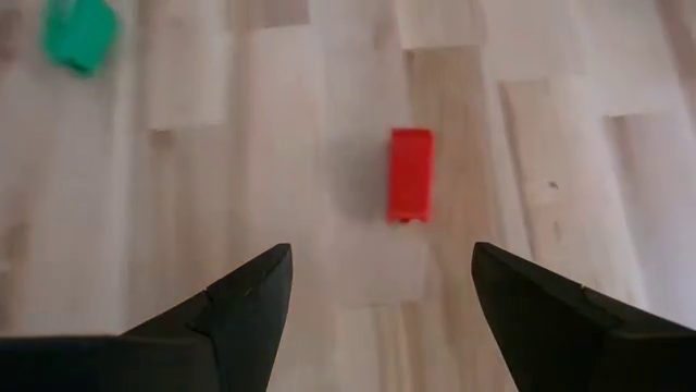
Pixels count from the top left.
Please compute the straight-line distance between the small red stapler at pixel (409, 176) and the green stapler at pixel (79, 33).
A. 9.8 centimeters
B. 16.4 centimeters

B

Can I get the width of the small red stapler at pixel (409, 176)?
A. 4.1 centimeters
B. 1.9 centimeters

B

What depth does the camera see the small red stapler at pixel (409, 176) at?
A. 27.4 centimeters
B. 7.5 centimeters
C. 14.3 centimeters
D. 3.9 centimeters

C

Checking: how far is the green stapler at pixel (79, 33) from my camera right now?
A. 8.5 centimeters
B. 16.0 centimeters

B

